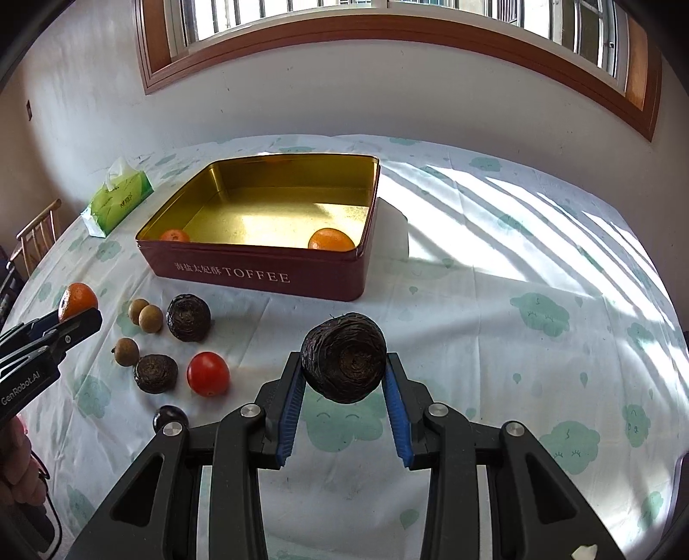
The dark wrinkled fruit located at x=343, y=356 appears at a camera distance of 10.6 cm.
The real-world distance between the red tomato located at x=208, y=373 and the tin located at x=259, y=272 is approximately 8.8 cm.
The image puts the tin located at x=259, y=272 at a depth of 20.1 cm.
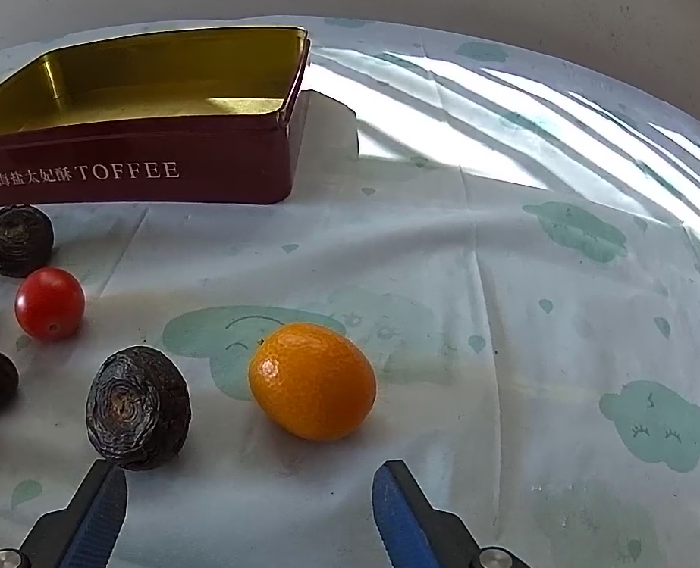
The dark fruit located at x=136, y=408 appears at a camera distance of 12.7 cm.
The real-world distance between point x=340, y=101 and the small orange located at x=312, y=381 is approximately 26.6 cm.
The image puts the small orange located at x=312, y=381 at a depth of 13.6 cm.
